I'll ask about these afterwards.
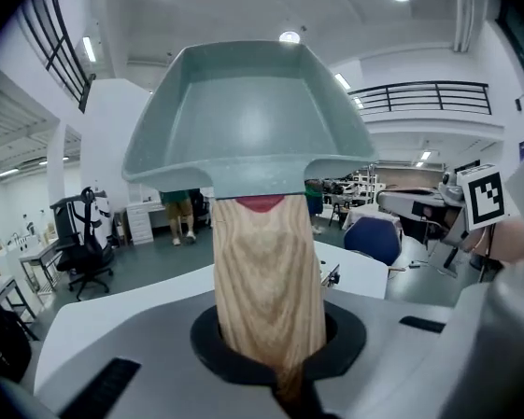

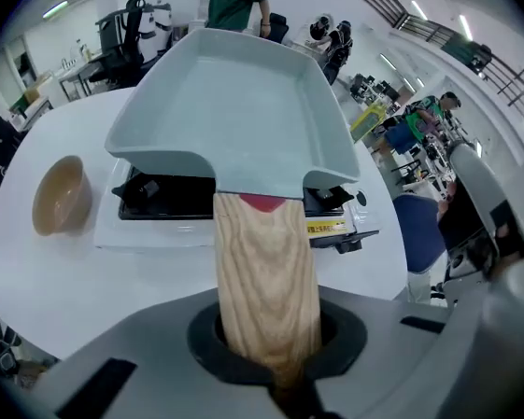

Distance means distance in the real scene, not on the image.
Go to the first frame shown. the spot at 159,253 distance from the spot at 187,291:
219.2cm
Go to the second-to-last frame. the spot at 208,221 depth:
356.8cm
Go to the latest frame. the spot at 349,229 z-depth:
15.0cm
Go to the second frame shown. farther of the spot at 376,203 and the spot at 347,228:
the spot at 376,203
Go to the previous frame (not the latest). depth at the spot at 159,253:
200.0cm
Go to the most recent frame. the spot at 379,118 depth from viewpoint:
26.2cm
